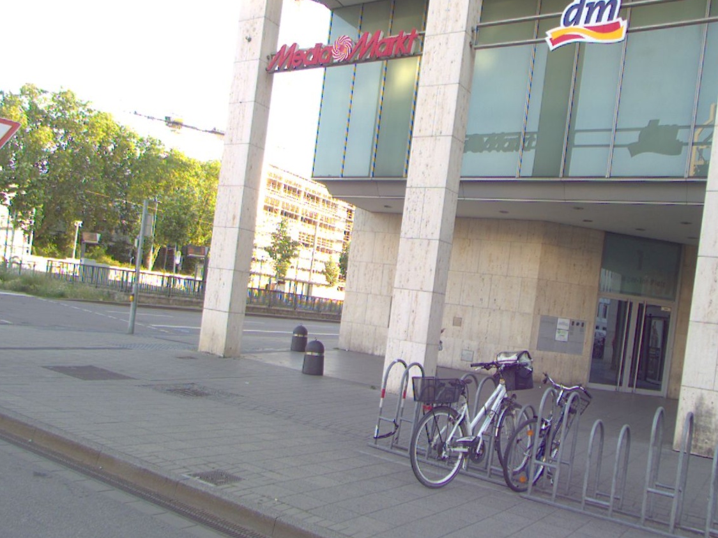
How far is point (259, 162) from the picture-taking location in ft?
48.1

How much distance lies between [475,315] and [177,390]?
32.0 ft

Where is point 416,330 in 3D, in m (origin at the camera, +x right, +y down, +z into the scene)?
(1.05, 1.08, 11.39)

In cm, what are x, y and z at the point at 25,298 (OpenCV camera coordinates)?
(-1230, 110, 2422)

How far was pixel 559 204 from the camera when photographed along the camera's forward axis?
46.2 ft

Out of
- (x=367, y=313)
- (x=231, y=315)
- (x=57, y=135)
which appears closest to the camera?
(x=231, y=315)

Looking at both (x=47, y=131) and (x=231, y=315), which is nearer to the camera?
(x=231, y=315)

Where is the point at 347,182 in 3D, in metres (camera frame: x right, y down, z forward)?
(-0.29, -2.21, 17.19)

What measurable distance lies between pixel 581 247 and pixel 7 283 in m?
24.4

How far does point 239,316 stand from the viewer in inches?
569

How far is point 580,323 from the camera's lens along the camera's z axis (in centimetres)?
1655

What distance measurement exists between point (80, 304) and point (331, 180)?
1348 centimetres

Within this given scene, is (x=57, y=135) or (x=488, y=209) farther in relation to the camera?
(x=57, y=135)

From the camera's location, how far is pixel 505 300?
1693cm

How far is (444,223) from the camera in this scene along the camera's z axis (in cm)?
1142

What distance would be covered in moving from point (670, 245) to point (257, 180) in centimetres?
1145

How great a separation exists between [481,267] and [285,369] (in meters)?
6.73

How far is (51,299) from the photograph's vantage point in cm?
2620

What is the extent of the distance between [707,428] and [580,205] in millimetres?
6477

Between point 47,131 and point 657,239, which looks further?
point 47,131

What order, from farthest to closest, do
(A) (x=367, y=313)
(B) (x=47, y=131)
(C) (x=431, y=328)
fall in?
(B) (x=47, y=131) > (A) (x=367, y=313) > (C) (x=431, y=328)

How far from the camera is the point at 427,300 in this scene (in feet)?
37.2

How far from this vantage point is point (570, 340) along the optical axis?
1653 cm
